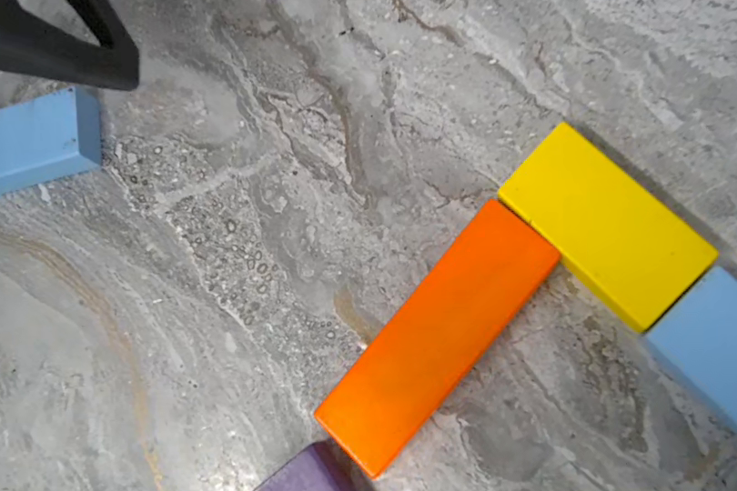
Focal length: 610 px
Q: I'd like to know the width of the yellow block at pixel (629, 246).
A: around 1.2 inches
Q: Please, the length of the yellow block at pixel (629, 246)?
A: around 2.4 inches
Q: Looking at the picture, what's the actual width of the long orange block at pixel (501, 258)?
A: around 1.1 inches
